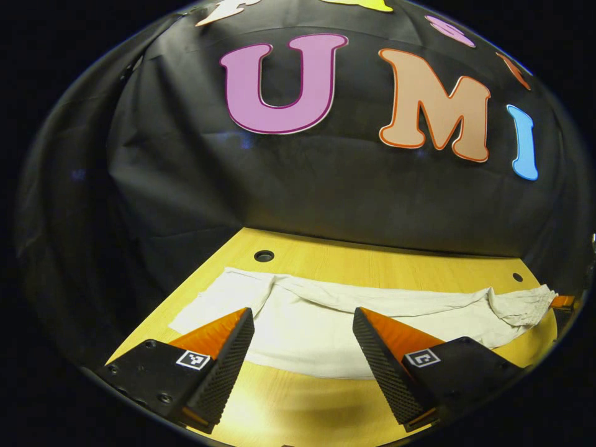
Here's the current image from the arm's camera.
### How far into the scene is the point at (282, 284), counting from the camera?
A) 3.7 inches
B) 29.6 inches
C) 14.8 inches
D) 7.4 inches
C

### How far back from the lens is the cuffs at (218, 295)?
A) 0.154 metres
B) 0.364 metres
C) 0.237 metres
B

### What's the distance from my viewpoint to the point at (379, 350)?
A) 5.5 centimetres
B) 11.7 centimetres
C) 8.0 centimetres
C

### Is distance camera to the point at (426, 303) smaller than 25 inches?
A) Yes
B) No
A

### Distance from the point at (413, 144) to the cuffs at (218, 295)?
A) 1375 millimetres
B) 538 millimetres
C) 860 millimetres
B

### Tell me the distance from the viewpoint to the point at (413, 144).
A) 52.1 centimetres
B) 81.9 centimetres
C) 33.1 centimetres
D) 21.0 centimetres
C

